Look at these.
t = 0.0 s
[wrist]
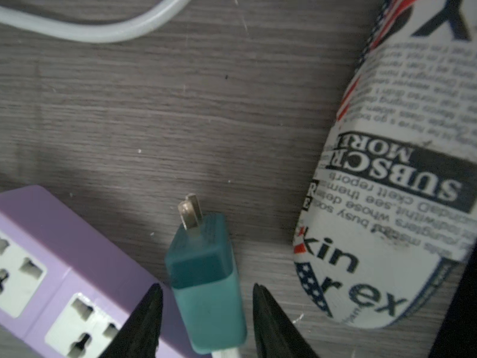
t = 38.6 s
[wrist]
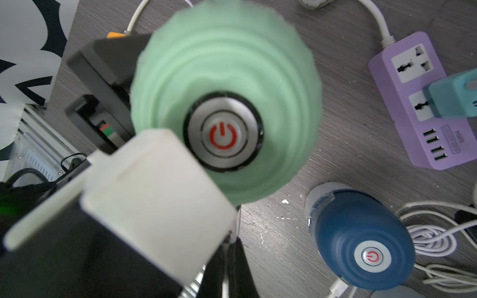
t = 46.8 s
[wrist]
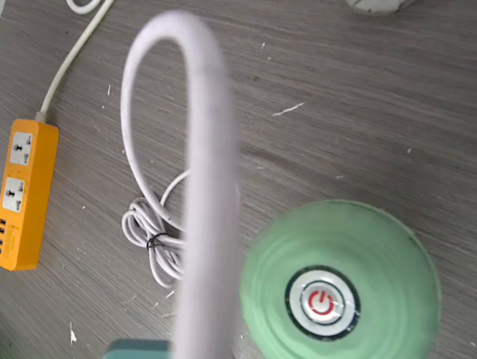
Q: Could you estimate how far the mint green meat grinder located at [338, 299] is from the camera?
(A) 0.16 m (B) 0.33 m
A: A
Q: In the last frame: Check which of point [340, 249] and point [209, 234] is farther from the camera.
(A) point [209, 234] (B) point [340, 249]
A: B
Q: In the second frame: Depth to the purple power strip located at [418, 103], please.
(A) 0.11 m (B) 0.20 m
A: B
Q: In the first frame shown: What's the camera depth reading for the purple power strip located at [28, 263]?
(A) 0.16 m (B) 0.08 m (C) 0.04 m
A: B
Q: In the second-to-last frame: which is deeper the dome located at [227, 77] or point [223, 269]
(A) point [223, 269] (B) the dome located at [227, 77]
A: A
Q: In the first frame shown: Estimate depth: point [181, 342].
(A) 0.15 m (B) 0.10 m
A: B
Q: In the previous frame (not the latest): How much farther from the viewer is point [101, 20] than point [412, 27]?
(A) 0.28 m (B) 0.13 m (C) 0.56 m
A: B
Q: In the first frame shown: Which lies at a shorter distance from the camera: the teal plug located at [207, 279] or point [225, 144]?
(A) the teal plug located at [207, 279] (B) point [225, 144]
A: A
